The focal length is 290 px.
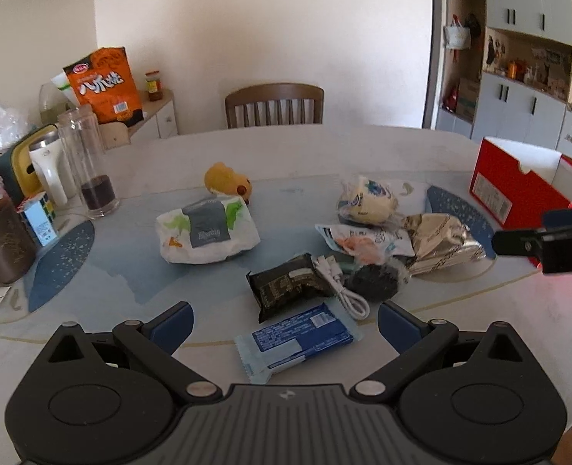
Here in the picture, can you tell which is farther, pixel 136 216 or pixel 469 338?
pixel 136 216

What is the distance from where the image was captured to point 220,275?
27.8 centimetres

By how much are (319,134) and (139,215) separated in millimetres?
455

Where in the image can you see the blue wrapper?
(299, 337)

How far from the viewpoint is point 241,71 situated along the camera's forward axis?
1120 mm

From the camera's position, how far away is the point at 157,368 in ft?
0.21

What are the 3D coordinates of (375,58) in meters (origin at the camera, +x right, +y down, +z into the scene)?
(0.417, -0.820, 1.115)

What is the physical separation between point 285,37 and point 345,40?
27.6cm

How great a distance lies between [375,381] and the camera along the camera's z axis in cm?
6.1

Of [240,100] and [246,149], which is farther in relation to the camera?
[240,100]

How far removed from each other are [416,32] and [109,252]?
1510mm

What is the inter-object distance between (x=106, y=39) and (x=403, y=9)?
1338mm

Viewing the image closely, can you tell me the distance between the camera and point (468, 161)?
0.57 metres

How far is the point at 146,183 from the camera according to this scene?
18.51 inches

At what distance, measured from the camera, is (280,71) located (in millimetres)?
1155

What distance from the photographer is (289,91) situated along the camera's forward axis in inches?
45.63

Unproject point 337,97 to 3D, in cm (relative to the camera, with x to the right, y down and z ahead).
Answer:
(24.3, -64.2, 123.1)

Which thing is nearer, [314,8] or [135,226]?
[135,226]
